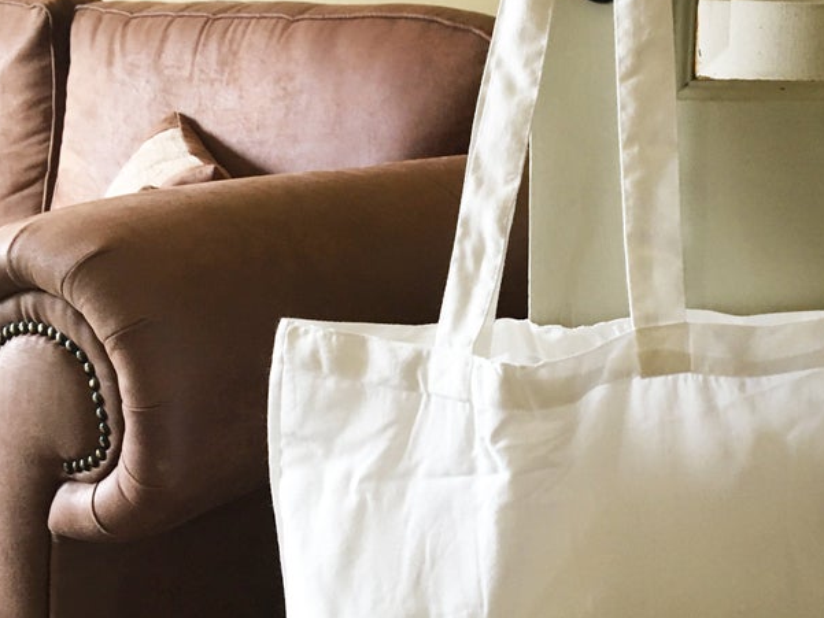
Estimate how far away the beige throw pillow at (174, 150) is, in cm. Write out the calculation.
Endpoints: (104, 195), (229, 174)
Physical span ≈ 16.3 cm
Span in pixels = sqrt((229 - 104)^2 + (195 - 174)^2) = 127 px
Focal length ≈ 1140 px
Depth = focal length * physical span / span in pixels = 1140 * 16.3 / 127 = 146.3 cm
